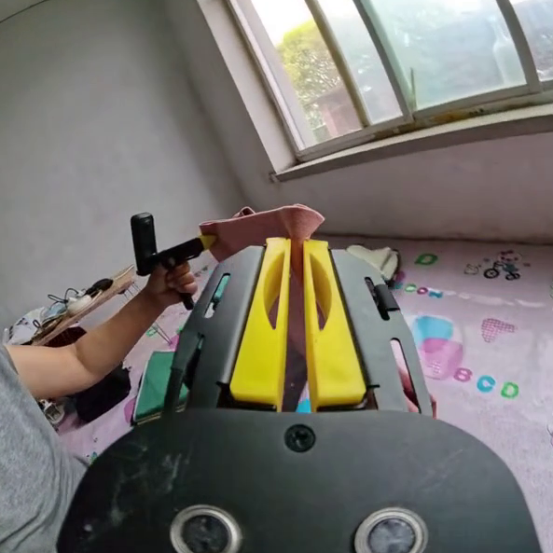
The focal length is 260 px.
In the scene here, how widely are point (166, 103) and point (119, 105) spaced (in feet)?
1.306

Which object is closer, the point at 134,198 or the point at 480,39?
the point at 480,39

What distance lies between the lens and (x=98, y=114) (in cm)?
155.2

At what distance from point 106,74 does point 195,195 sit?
1.325 metres

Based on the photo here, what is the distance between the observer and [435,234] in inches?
42.78

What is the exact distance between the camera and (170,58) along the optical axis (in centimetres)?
162.8

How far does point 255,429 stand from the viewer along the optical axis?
0.053 meters

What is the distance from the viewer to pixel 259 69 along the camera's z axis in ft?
4.761

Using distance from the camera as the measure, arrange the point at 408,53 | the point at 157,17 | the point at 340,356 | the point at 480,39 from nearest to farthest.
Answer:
the point at 340,356 < the point at 480,39 < the point at 408,53 < the point at 157,17

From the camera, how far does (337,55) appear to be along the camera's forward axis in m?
1.096

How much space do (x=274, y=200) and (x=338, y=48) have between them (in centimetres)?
115.6

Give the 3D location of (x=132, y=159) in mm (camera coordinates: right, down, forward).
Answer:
(-1191, -899, 1817)

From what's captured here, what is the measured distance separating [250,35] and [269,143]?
83.1 centimetres

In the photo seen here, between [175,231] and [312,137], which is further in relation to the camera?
[175,231]

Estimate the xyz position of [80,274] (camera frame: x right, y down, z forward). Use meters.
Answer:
(-1.621, 0.044, 1.844)

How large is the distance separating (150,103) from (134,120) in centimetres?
19.9

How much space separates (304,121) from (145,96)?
1350 mm

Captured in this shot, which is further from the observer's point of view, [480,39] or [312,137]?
[312,137]

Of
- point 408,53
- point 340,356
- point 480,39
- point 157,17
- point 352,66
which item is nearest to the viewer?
point 340,356

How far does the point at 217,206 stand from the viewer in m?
2.288

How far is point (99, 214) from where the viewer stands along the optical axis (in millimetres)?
1816

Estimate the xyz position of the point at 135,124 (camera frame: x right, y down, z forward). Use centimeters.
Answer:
(-117.8, -117.8, 172.5)

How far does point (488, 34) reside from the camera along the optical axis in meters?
0.554
